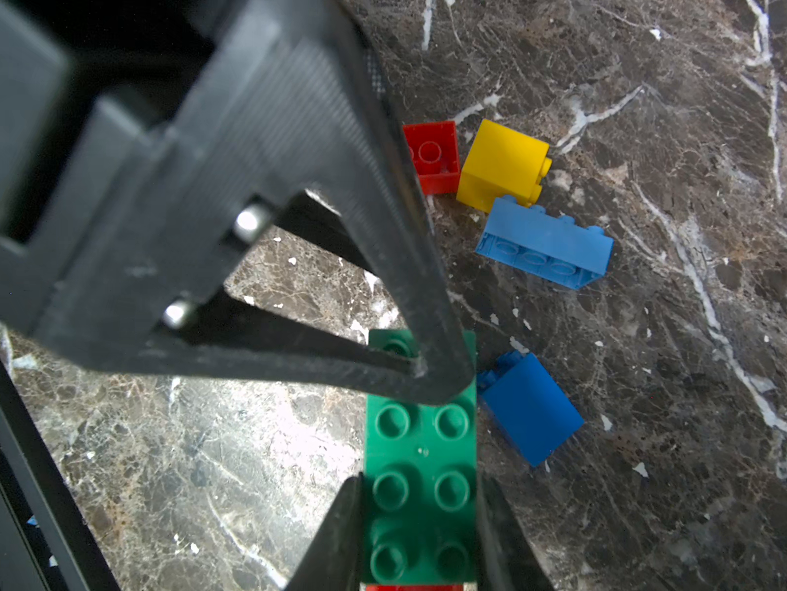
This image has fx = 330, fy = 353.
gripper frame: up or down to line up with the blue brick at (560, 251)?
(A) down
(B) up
B
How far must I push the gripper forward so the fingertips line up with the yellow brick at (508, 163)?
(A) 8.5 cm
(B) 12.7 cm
B
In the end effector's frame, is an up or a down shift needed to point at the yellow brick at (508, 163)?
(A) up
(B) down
A
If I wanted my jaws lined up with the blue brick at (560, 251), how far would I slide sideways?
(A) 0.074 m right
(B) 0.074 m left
A
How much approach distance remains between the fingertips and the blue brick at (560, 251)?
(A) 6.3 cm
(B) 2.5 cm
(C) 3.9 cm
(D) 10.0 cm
D
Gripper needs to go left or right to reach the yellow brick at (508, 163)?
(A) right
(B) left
A
